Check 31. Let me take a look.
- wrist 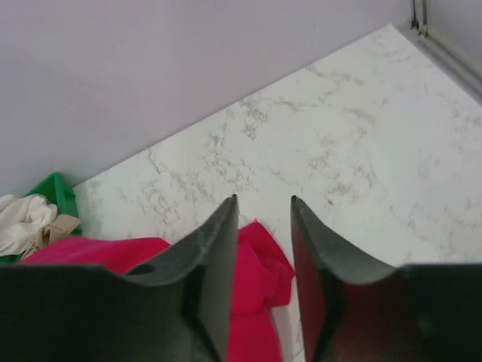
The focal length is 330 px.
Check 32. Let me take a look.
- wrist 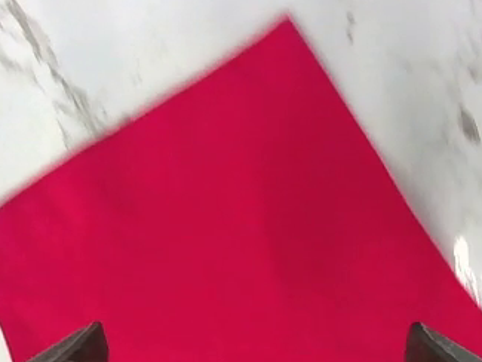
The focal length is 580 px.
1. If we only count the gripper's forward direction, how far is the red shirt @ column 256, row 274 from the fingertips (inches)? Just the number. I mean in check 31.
3.8
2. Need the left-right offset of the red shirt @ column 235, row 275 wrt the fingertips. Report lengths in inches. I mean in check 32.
0.3 to the left
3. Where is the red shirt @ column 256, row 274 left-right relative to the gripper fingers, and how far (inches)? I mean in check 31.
0.5 to the left
